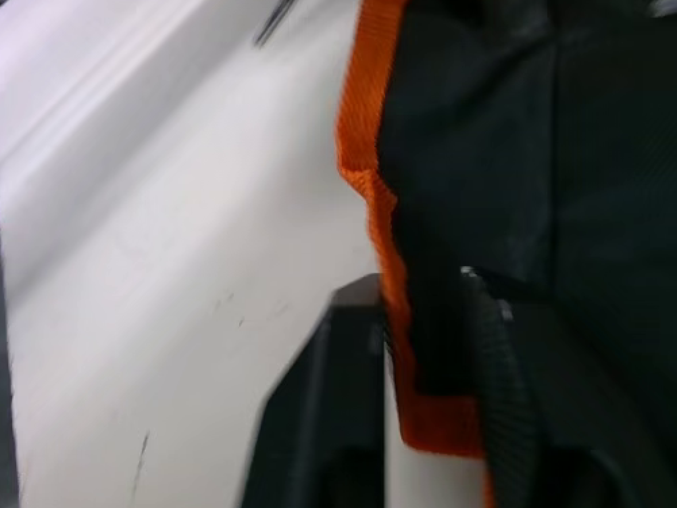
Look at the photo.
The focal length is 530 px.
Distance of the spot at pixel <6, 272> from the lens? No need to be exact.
around 27 cm
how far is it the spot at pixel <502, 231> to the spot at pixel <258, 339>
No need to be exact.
around 8 cm
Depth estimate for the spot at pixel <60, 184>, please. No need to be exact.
around 29 cm
